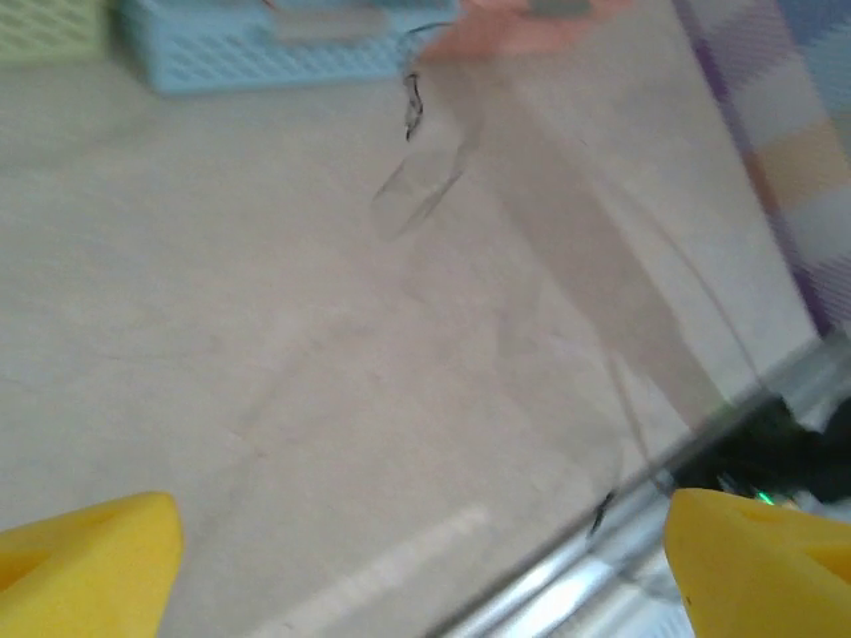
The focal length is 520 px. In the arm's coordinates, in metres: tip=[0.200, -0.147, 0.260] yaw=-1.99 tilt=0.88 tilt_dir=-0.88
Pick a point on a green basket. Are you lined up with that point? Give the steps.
Green basket: at (40, 29)
Where the gripper would land if lowered straight down: (219, 496)
Gap right in the image ≈ -0.122 m
Gap up in the image ≈ 0.242 m
Image right, in the arm's axes = (cos(yaw), sin(yaw)) = (cos(-1.99), sin(-1.99)) = (-0.407, -0.913)
Image up, in the arm's axes = (-sin(yaw), cos(yaw)) = (0.913, -0.407)
Move = gap right × image right + gap up × image up = -0.122 × (-0.407, -0.913) + 0.242 × (0.913, -0.407) = (0.271, 0.013) m
Goal = tip + move = (0.200, -0.147) + (0.271, 0.013) = (0.471, -0.134) m
Length of the move = √(0.271² + 0.013²) = 0.271 m
Lined up (within 0.02 m)? 0.271 ≥ 0.02, so no
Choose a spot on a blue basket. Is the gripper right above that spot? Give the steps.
Blue basket: at (196, 45)
Where the gripper would land if lowered straight down: (219, 496)
Gap right in the image ≈ -0.046 m
Gap up in the image ≈ 0.244 m
Image right, in the arm's axes = (cos(yaw), sin(yaw)) = (cos(-1.99), sin(-1.99)) = (-0.407, -0.913)
Image up, in the arm's axes = (-sin(yaw), cos(yaw)) = (0.913, -0.407)
Move = gap right × image right + gap up × image up = -0.046 × (-0.407, -0.913) + 0.244 × (0.913, -0.407) = (0.241, -0.057) m
Goal = tip + move = (0.200, -0.147) + (0.241, -0.057) = (0.441, -0.204) m
Length of the move = √(0.241² + (-0.057)²) = 0.248 m
Lined up (within 0.02 m)? 0.248 ≥ 0.02, so no
